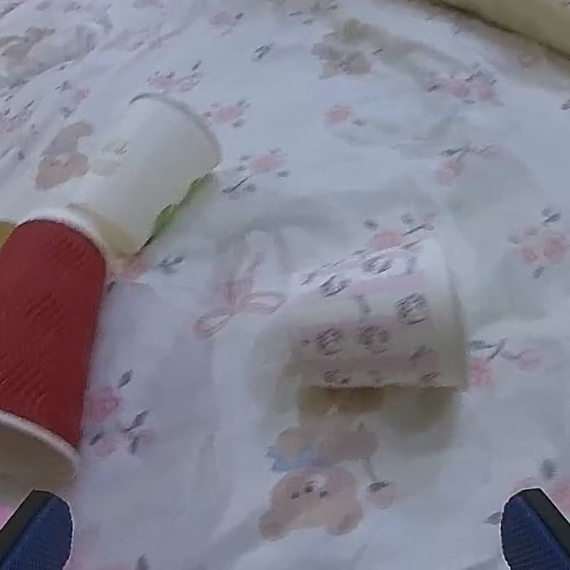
1. Which horizontal direction in the frame leads the small printed cup near (375,319) to the red cup near (1,400)?
left
2. The small printed cup near (375,319) narrower than 10 cm? Return a boolean.
true
